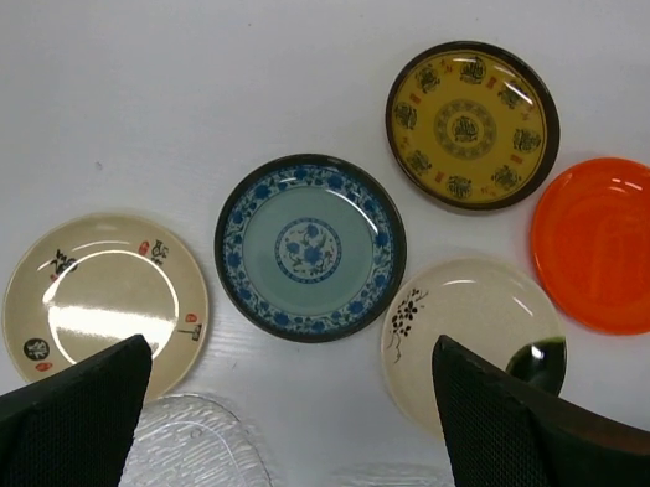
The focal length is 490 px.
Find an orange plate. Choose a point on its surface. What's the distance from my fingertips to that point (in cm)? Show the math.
Where the fingertips would meet: pixel (287, 341), depth ≈ 14.9 cm
Orange plate: pixel (614, 229), depth ≈ 41.6 cm
Forward = object depth − fingertip depth = 41.6 − 14.9 = 26.7 cm
Right of the fingertips ≈ 27.1 cm
Down from the fingertips ≈ -6.6 cm
Total distance = √(forward² + right² + down²) = √(26.7² + 27.1² + (-6.6)²) = 38.6 cm
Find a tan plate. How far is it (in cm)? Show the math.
Location: (107, 279)
Edges: (7, 287), (207, 318)
Apparent size = √((207 − 7)² + (318 − 287)²) = 202 px
Physical size ≈ 15.3 cm
Distance from the camera = focal length × physical size ÷ apparent size = 490 × 15.3 ÷ 202 = 37.1 cm
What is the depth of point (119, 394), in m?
0.123
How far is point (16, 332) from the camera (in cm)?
36.4
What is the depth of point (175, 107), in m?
0.405
